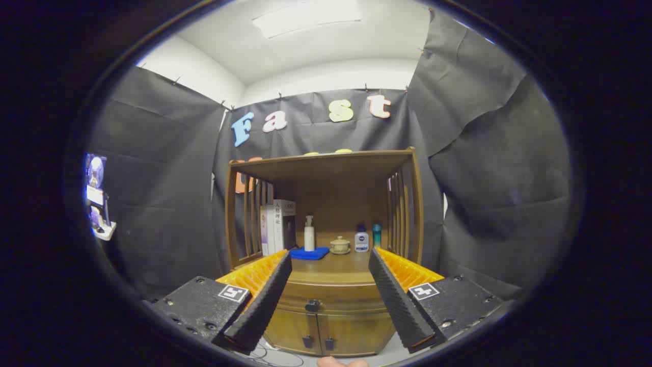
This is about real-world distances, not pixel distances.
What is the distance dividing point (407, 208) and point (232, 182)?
551 millimetres

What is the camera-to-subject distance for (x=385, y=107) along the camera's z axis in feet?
4.261

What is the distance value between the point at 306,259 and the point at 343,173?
40.0 centimetres

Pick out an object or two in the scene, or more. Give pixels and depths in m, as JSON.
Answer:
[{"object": "book spines", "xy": [278, 224], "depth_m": 0.584}]

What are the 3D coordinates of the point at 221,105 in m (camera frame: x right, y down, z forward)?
(-1.157, -0.983, 1.236)

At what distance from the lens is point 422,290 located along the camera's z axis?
2.47 inches

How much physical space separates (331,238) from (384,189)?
34.8 cm

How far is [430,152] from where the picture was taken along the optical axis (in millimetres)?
983

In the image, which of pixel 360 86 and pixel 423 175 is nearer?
pixel 423 175

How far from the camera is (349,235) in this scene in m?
0.704

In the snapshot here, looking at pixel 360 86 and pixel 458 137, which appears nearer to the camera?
pixel 458 137

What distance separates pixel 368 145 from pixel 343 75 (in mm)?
1397

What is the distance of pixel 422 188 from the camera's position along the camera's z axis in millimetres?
987

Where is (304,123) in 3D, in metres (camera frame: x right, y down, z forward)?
(-0.235, -0.656, 1.386)

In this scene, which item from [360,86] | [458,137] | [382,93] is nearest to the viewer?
[458,137]

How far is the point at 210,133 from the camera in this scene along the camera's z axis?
1100mm

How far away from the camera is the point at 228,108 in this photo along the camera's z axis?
134.7 centimetres

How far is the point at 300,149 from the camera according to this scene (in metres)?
1.333
